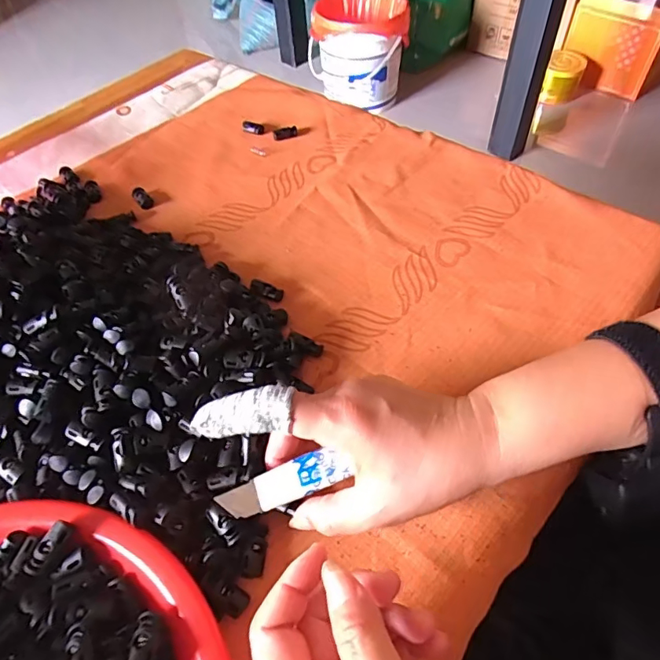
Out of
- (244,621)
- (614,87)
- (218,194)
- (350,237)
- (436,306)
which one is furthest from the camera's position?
(614,87)

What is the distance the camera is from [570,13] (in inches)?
55.59

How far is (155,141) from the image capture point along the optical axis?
55.2cm

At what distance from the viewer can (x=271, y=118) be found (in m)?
0.56

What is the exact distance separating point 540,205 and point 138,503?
406 millimetres

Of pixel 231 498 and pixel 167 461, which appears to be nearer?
pixel 231 498

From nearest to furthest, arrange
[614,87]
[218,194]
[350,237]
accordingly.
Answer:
[350,237] < [218,194] < [614,87]

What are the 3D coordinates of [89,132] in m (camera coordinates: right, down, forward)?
(-0.278, -0.229, 0.561)

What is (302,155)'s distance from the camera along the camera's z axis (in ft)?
1.69

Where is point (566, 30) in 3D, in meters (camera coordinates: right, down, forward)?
(0.712, -0.901, 1.453)

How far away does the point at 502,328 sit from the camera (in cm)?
36.2

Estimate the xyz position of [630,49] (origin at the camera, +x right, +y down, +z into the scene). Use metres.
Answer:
(0.875, -0.815, 1.407)

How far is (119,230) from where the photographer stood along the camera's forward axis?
1.440 feet

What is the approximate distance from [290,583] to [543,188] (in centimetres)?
40.7

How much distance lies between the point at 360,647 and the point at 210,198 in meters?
0.41

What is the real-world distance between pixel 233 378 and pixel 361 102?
4.402 feet

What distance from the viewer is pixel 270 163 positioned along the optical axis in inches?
20.05

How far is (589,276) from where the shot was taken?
1.271 feet

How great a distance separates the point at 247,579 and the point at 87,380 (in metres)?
0.16

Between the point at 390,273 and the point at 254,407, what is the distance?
203 millimetres

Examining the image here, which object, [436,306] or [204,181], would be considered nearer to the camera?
[436,306]

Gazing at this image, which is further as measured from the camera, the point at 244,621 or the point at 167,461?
the point at 167,461

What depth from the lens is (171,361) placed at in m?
0.32
